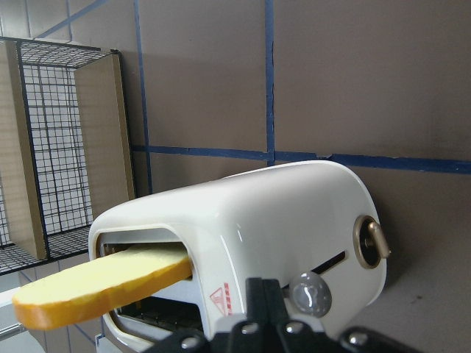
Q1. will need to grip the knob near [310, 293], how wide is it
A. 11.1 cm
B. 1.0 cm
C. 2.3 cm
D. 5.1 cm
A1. C. 2.3 cm

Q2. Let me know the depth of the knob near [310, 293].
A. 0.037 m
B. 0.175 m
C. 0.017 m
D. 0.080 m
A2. B. 0.175 m

